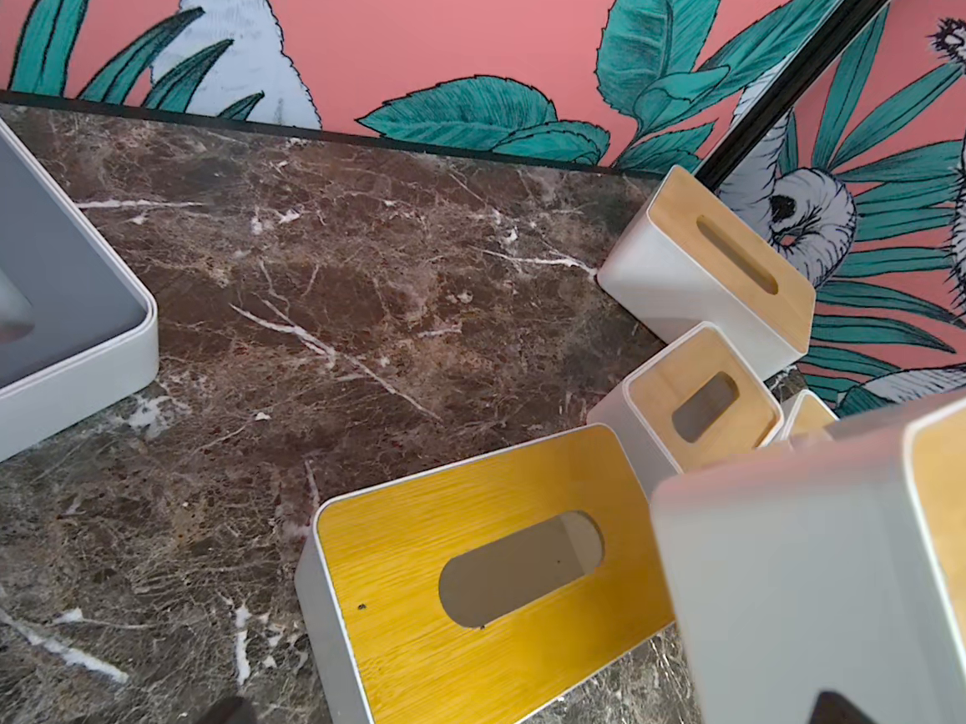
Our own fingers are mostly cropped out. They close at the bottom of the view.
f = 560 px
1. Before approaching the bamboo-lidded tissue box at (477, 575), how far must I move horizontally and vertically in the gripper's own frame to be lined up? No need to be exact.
Go 26 millimeters to the left and 118 millimeters down.
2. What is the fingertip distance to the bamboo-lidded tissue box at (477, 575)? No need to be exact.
201 millimeters in a straight line.
